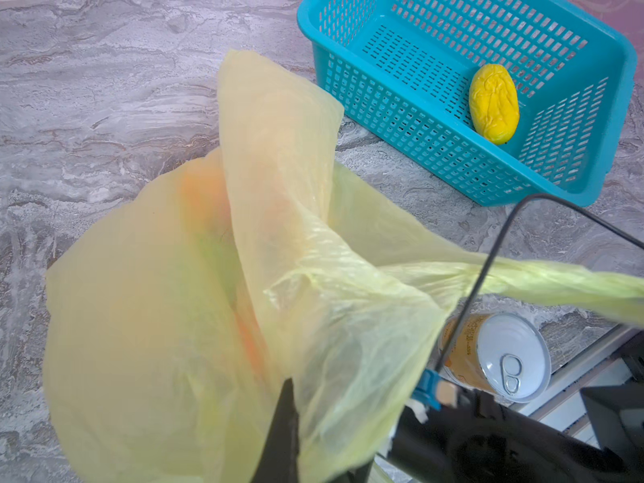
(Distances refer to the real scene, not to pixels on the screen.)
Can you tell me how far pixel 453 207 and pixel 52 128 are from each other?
1.700ft

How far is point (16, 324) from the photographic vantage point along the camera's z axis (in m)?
0.25

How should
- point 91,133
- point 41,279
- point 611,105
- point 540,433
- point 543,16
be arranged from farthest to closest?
point 543,16, point 611,105, point 91,133, point 41,279, point 540,433

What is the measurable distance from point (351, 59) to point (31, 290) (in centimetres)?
39.7

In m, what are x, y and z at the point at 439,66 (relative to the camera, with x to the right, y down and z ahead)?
(0.182, -0.256, 0.437)

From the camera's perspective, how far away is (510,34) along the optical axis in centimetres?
39.2

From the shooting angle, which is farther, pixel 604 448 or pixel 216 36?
pixel 216 36

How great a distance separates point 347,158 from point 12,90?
431 millimetres

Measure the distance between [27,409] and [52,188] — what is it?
214 mm

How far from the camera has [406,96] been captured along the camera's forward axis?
277 mm

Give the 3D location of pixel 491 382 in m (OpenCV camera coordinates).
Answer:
(0.155, 0.122, 0.267)

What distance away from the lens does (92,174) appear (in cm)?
29.8

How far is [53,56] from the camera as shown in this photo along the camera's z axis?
12.82 inches

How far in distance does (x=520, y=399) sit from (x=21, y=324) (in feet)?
1.60

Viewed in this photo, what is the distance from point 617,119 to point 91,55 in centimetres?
64.3

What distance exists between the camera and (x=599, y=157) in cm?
30.2

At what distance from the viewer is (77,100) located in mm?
317

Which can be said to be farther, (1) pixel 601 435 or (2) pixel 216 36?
(2) pixel 216 36

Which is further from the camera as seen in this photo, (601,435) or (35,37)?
(35,37)

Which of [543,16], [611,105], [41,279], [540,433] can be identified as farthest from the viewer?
[543,16]

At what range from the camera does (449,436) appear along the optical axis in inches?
5.99

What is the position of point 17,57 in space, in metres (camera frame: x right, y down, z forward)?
(-0.396, -0.224, 0.316)

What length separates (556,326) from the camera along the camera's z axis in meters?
0.36
